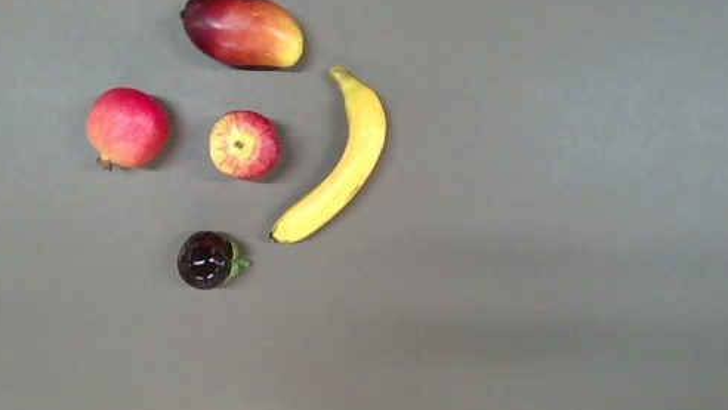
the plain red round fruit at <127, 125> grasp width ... 0.08 meters
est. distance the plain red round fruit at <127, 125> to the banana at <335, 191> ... 0.21 meters
